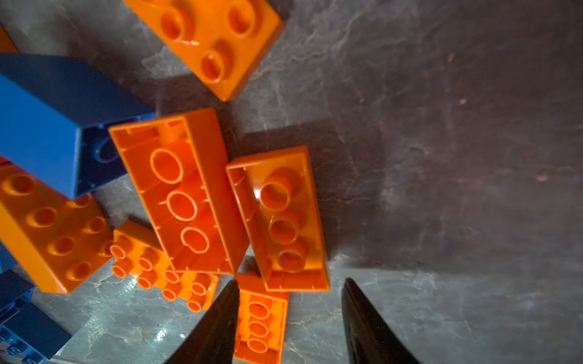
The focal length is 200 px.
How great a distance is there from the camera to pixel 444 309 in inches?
4.13

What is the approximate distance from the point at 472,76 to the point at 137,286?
0.706 ft

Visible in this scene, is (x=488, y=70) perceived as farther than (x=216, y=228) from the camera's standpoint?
No

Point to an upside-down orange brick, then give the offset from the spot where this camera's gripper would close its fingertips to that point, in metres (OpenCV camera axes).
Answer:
(260, 324), offset (-0.015, 0.031, 0.027)

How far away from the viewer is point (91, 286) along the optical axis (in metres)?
0.160

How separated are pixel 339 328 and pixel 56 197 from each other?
0.167m

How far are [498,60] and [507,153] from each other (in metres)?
0.030

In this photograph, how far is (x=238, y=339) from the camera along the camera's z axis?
128 millimetres

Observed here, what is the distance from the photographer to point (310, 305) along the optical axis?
12.2 centimetres

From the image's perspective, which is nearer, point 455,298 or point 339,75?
point 339,75

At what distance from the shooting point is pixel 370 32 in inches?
2.62

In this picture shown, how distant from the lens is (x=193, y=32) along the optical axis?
0.067m

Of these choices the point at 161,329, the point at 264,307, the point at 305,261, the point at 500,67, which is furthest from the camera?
the point at 161,329

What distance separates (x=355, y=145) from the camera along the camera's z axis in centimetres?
8.1

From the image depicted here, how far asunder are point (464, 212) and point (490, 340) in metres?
0.079

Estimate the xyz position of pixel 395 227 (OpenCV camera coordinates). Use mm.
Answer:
(48, 21, 92)

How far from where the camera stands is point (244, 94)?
0.082 meters

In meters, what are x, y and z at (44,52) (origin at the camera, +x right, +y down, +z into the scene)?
(-0.107, -0.051, 0.090)
